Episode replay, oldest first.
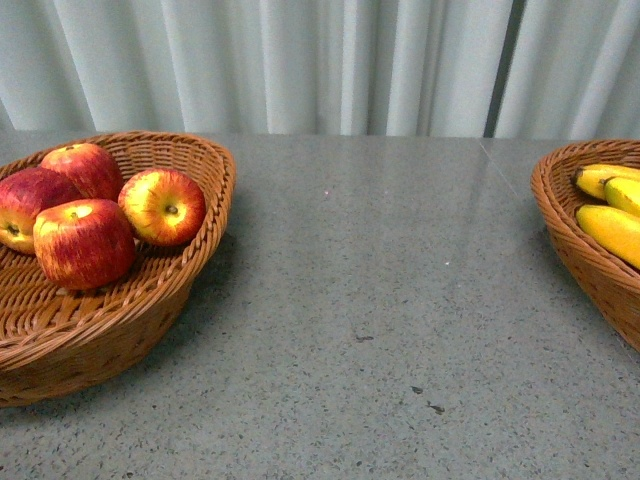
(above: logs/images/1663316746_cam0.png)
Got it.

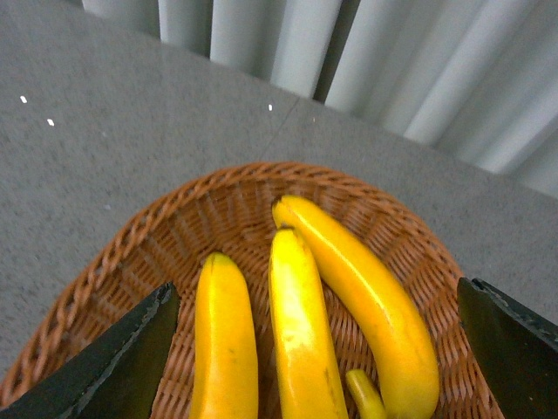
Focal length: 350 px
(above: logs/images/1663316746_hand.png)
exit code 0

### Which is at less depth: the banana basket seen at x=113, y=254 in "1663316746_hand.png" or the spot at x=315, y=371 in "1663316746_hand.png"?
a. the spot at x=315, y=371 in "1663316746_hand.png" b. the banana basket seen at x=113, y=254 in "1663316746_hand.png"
a. the spot at x=315, y=371 in "1663316746_hand.png"

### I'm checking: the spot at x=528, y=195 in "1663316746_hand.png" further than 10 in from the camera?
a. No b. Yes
b. Yes

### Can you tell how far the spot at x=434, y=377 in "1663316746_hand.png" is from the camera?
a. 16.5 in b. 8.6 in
b. 8.6 in

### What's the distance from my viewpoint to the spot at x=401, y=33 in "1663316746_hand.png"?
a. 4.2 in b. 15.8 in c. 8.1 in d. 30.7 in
b. 15.8 in

